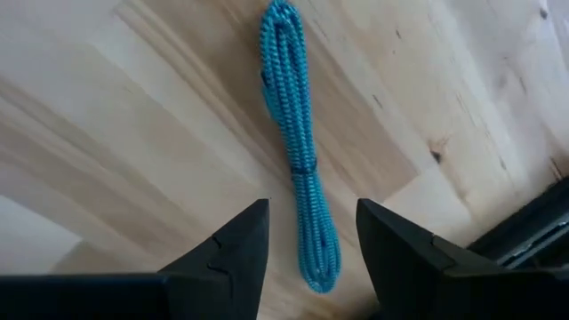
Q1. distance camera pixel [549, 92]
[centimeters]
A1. 18.2

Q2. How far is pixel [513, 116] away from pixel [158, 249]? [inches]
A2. 9.4

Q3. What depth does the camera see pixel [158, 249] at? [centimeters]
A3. 17.6

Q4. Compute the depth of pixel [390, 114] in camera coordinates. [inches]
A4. 6.5

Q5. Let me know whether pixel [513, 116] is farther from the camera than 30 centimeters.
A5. no

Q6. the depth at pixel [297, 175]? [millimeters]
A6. 160

